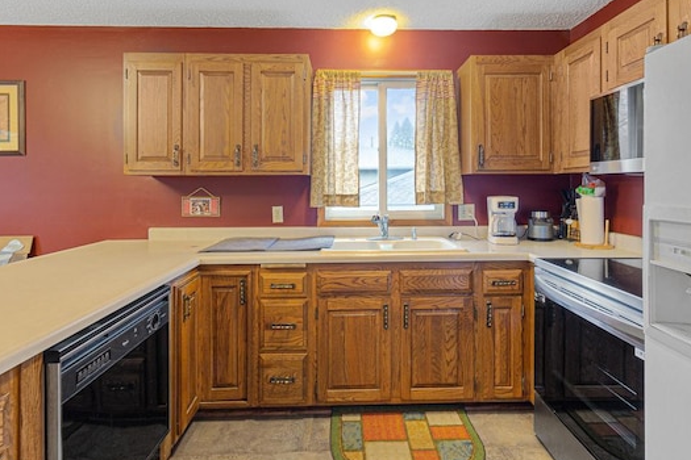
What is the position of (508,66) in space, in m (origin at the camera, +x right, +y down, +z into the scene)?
(1.02, -1.03, 2.49)

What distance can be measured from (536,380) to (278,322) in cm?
136

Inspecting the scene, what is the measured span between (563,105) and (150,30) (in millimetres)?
2753

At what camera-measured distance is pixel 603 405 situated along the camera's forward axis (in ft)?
4.92

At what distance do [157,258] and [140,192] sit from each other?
949 mm

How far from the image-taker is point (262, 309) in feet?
7.33

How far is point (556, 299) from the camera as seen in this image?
1855 mm

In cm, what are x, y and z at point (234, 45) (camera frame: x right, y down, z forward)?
(-76, -128, 279)

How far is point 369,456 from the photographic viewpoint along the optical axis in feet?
6.43

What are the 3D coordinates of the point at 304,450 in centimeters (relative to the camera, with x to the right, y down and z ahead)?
(-19, 106, 203)

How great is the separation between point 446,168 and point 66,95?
8.74 ft

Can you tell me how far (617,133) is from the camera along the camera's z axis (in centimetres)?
191

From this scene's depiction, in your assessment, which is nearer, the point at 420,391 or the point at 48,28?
the point at 420,391

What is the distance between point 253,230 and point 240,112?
821mm

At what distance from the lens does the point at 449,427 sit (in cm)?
217

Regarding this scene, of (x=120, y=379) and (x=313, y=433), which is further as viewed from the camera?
(x=313, y=433)

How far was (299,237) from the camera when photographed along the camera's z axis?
2.87 metres

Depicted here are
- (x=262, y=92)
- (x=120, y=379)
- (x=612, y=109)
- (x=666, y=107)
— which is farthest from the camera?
(x=262, y=92)

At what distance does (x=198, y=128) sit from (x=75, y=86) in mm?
1078

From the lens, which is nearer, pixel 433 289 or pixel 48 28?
pixel 433 289

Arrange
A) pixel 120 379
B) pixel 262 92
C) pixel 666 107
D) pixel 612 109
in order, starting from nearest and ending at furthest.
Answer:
pixel 666 107 → pixel 120 379 → pixel 612 109 → pixel 262 92

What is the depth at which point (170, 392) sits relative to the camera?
74.3 inches

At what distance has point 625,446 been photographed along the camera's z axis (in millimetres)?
1374
